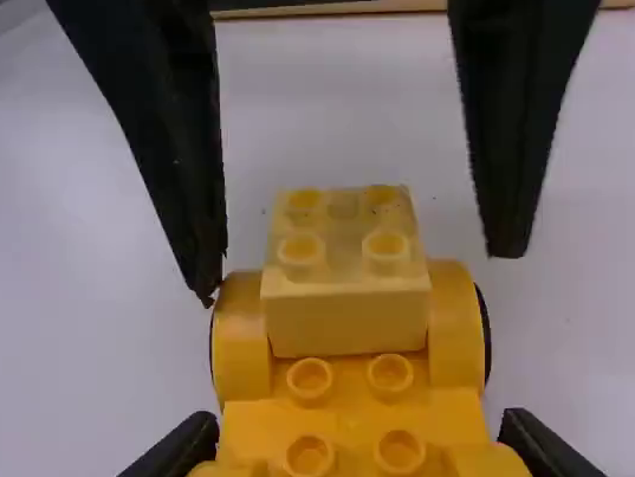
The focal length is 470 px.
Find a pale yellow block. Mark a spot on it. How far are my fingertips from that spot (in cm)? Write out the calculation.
Where the fingertips would meet: at (366, 437), depth ≈ 9.5 cm
Pale yellow block: at (348, 318), depth ≈ 9.0 cm
Ahead = object depth − fingertip depth = 9.0 − 9.5 = -0.5 cm
Right of the fingertips ≈ -0.4 cm
Down from the fingertips ≈ -2.5 cm
Total distance = √(ahead² + right² + down²) = √((-0.5)² + (-0.4)² + (-2.5)²) = 2.6 cm
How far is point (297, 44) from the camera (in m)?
0.307
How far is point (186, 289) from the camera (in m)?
0.147
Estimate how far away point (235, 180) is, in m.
0.191
